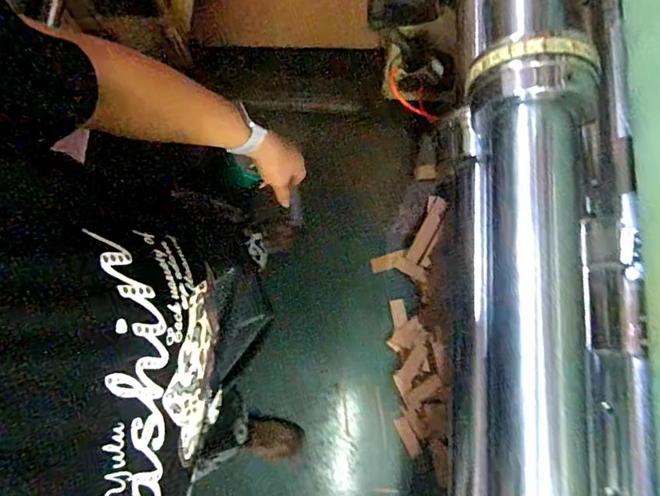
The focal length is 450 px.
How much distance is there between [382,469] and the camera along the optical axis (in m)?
1.291

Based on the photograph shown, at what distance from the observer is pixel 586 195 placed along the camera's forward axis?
2.122ft

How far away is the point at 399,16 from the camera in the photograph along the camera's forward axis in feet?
3.222

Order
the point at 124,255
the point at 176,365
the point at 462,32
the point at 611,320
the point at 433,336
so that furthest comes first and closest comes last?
1. the point at 433,336
2. the point at 462,32
3. the point at 611,320
4. the point at 176,365
5. the point at 124,255

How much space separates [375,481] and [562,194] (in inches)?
38.46

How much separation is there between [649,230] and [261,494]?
3.818 feet

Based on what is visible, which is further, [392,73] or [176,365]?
[392,73]

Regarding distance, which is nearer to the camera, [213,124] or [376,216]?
[213,124]

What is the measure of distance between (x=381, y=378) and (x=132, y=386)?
1.177m

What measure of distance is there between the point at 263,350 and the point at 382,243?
496 mm

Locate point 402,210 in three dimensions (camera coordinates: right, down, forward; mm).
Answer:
(224, -115, 1395)

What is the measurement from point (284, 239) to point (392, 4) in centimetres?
74.5

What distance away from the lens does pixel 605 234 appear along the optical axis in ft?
1.990

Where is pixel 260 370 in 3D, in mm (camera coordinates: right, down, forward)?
(-212, 375, 1382)

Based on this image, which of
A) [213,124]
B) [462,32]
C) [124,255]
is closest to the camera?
[124,255]

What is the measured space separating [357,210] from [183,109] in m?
1.003

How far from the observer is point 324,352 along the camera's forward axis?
1397 mm

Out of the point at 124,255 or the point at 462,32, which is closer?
the point at 124,255

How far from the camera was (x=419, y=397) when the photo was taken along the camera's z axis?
1.314 meters

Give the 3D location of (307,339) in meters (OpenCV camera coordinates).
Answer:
(-0.070, 0.287, 1.410)

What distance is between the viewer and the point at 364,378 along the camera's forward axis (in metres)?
1.359

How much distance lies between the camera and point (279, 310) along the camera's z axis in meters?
1.431

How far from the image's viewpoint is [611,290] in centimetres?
59.2
